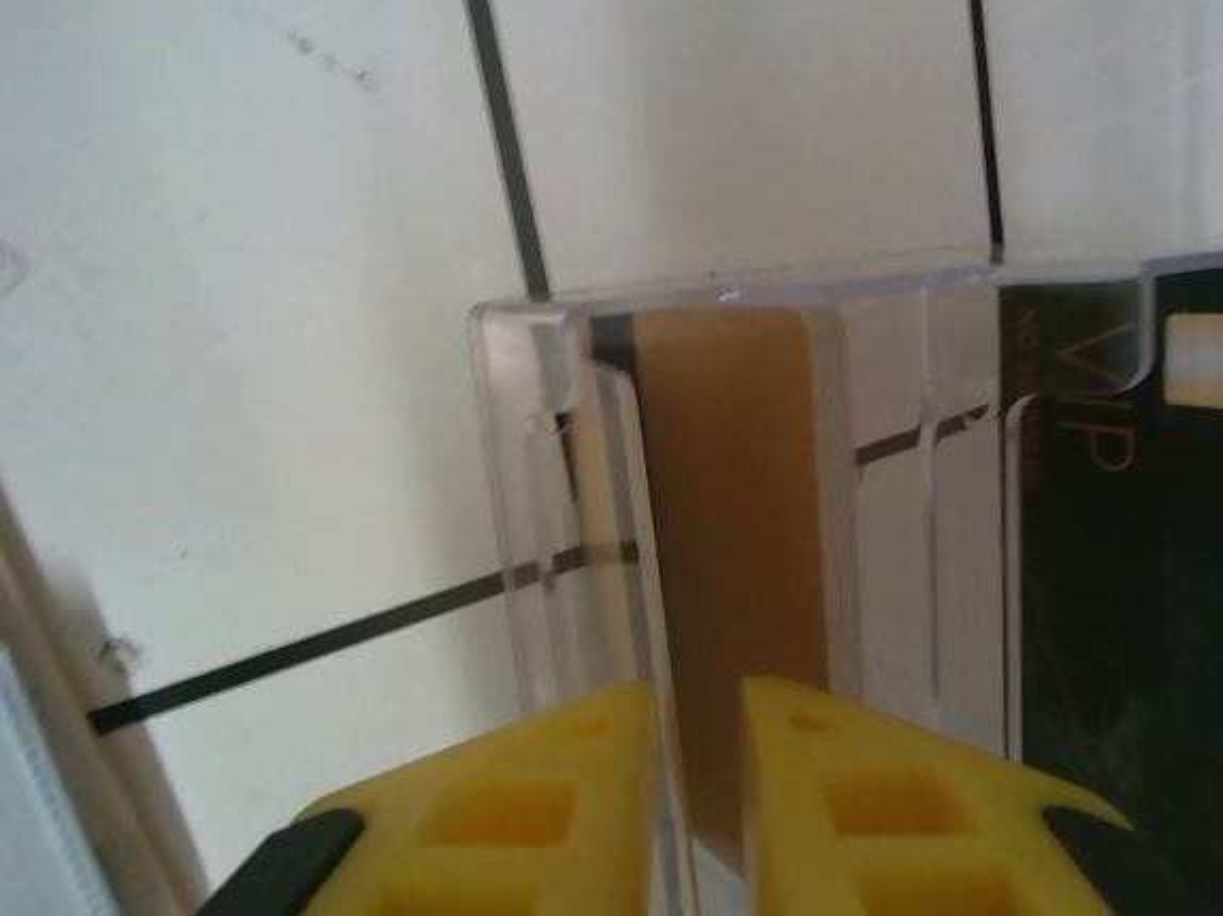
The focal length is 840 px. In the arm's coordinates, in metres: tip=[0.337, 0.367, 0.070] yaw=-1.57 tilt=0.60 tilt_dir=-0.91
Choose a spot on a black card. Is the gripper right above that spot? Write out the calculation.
Black card: pixel (1194, 599)
Going straight down, the gripper lands at: (542, 589)
Error right in the image ≈ 0.059 m
Error up in the image ≈ 0.009 m
Image right, in the arm's axes = (cos(yaw), sin(yaw)) = (cos(-1.57), sin(-1.57)) = (0.001, -1.000)
Image up, in the arm's axes = (-sin(yaw), cos(yaw)) = (1.000, 0.001)
Move = error right × image right + error up × image up = 0.059 × (0.001, -1.000) + 0.009 × (1.000, 0.001) = (0.009, -0.059) m
Target = tip + move = (0.337, 0.367) + (0.009, -0.059) = (0.346, 0.308) m
Length of the move = √(0.009² + (-0.059)²) = 0.060 m
Lined up (within 0.02 m)? 0.060 ≥ 0.02, so no
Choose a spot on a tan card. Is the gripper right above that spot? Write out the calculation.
Tan card: pixel (736, 512)
Going straight down, the gripper lands at: (542, 589)
Error right in the image ≈ 0.012 m
Error up in the image ≈ 0.020 m
Image right, in the arm's axes = (cos(yaw), sin(yaw)) = (cos(-1.57), sin(-1.57)) = (0.001, -1.000)
Image up, in the arm's axes = (-sin(yaw), cos(yaw)) = (1.000, 0.001)
Move = error right × image right + error up × image up = 0.012 × (0.001, -1.000) + 0.020 × (1.000, 0.001) = (0.020, -0.012) m
Target = tip + move = (0.337, 0.367) + (0.020, -0.012) = (0.357, 0.355) m
Length of the move = √(0.020² + (-0.012)²) = 0.023 m
Lined up (within 0.02 m)? 0.023 ≥ 0.02, so no
